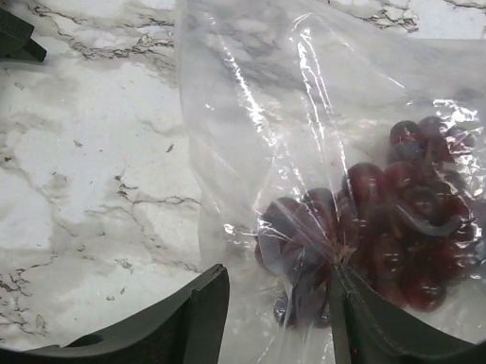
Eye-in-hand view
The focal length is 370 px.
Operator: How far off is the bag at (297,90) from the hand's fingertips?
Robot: 6 inches
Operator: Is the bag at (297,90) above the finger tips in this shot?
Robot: yes
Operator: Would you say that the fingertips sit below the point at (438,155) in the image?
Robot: yes
